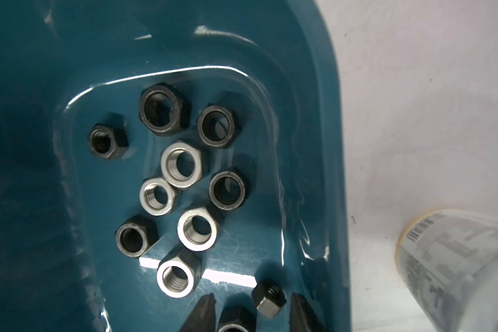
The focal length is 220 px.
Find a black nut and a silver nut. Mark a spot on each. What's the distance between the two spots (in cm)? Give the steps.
Black nut: at (164, 106), depth ≈ 11.9 cm
Silver nut: at (177, 179), depth ≈ 12.2 cm
Gap across the image ≈ 3.8 cm
Depth gap = 12.2 - 11.9 = 0.3 cm
Straight-line distance = √(gap across the image² + depth gap²) = √(3.8² + 0.3²) = 3.8 cm
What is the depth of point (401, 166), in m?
0.117
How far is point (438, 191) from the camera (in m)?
0.117
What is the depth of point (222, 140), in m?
0.114
